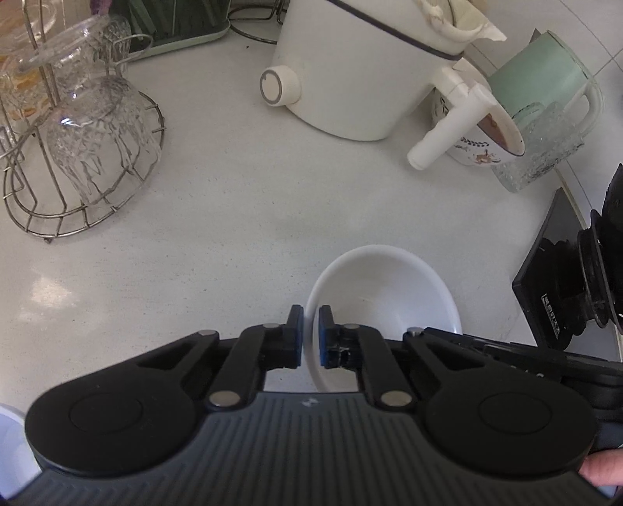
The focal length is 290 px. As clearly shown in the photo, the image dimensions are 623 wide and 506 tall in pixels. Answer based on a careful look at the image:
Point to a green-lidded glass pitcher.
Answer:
(544,117)

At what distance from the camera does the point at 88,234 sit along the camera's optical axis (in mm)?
171

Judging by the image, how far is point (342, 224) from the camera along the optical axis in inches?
9.64

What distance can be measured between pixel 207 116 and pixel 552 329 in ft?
1.626

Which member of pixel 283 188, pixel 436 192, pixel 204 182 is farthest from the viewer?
pixel 436 192

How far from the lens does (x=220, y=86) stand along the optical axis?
0.263 m

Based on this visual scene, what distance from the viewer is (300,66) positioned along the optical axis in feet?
0.725

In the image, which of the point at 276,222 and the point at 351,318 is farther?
the point at 276,222

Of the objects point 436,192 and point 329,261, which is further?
point 436,192

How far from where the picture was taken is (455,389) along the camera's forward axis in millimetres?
59

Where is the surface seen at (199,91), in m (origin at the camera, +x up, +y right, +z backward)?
(0.156, -0.112, -0.252)

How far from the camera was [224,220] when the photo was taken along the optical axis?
0.212 m

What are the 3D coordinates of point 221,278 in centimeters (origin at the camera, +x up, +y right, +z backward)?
(-2.3, -6.2, -19.6)

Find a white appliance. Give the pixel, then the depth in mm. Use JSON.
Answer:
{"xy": [350, 70], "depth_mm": 204}

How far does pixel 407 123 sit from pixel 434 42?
0.565ft

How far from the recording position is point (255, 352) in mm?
85

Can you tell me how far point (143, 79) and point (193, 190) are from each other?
159 mm

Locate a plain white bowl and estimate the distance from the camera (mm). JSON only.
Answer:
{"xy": [385, 287], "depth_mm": 204}

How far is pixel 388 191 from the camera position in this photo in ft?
0.912

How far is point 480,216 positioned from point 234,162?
29.2 centimetres
